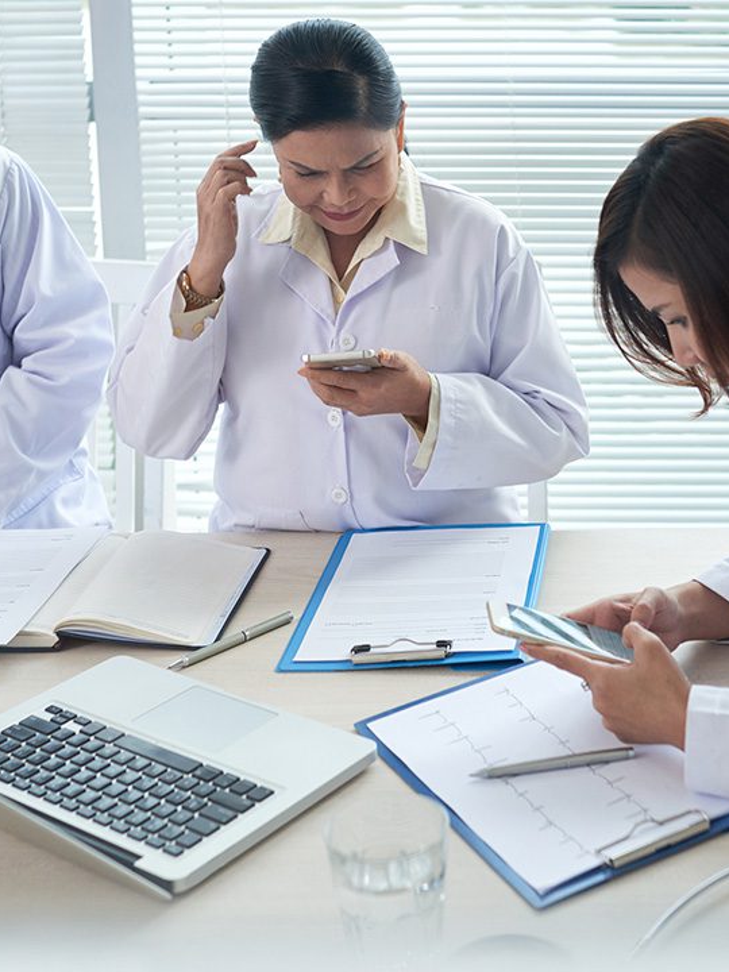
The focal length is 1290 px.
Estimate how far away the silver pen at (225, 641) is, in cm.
138.3
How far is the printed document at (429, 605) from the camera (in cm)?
148.2
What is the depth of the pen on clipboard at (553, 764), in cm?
108.5
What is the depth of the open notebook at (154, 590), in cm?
149.0
